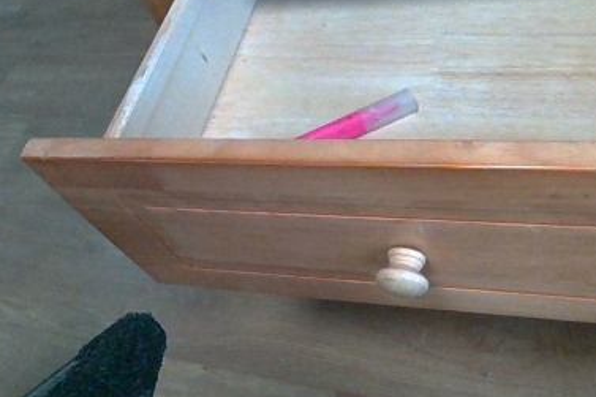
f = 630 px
### If we only count the gripper's forward direction, how far is the short bright pink marker at (362, 117) from the fingertips?
~29 cm.

### Please report the left/right offset of the small round wooden knob at (403, 271) from the gripper.
Right by 2 cm.

### How far does the camera sit from the small round wooden knob at (403, 271)?
~30 cm.

### For this frame, decide whether the end effector is aligned with the short bright pink marker at (362, 117) to within 4 cm. Return a boolean.
False

